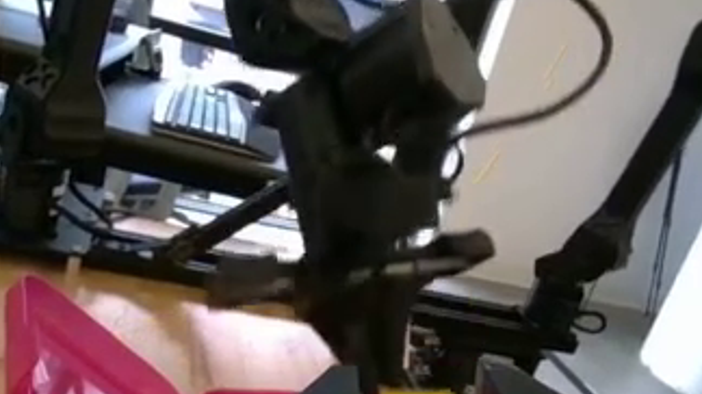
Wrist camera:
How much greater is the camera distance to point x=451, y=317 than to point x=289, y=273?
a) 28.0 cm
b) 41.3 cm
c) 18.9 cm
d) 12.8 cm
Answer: b
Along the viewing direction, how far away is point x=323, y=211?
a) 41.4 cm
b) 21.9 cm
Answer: a
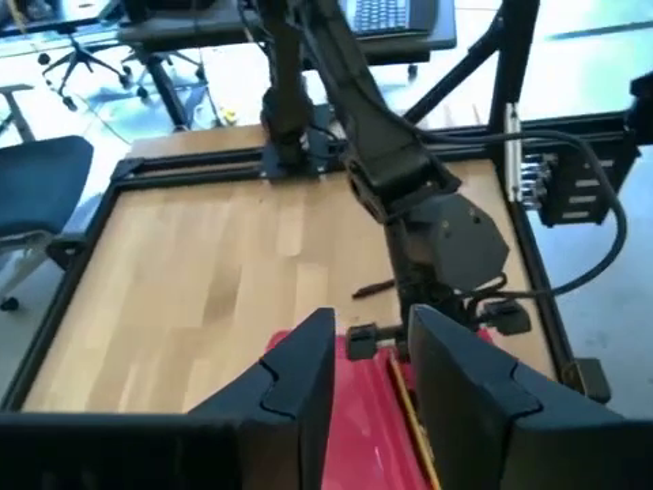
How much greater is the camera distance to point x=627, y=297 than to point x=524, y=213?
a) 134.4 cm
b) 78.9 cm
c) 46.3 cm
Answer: b
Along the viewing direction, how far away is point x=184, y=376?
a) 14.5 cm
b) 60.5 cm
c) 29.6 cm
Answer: b
